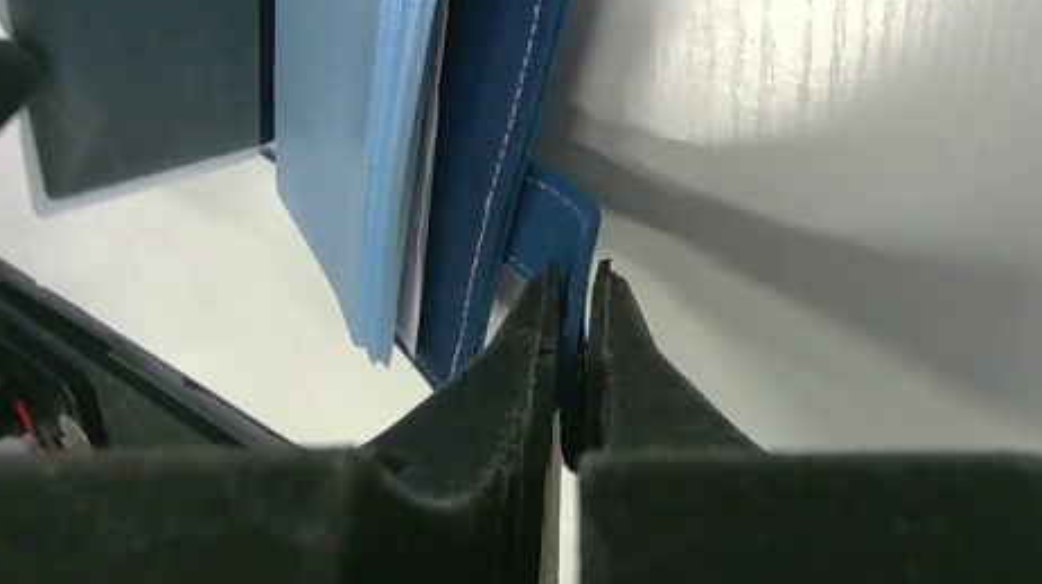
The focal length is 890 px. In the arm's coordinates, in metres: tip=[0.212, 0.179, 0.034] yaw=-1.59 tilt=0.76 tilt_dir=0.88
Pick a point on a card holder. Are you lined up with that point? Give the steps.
Card holder: pixel (501, 208)
Going straight down, the gripper lands at: (659, 242)
Error right in the image ≈ -0.018 m
Error up in the image ≈ 0.011 m
Image right, in the arm's axes = (cos(yaw), sin(yaw)) = (cos(-1.59), sin(-1.59)) = (-0.019, -1.000)
Image up, in the arm's axes = (-sin(yaw), cos(yaw)) = (1.000, -0.019)
Move = error right * image right + error up * image up = -0.018 * (-0.019, -1.000) + 0.011 * (1.000, -0.019) = (0.011, 0.018) m
New position = tip + move = (0.212, 0.179) + (0.011, 0.018) = (0.223, 0.197) m
Length of the move = sqrt(0.011^2 + 0.018^2) = 0.021 m
Lined up (within 0.02 m)? 0.021 >= 0.02, so no
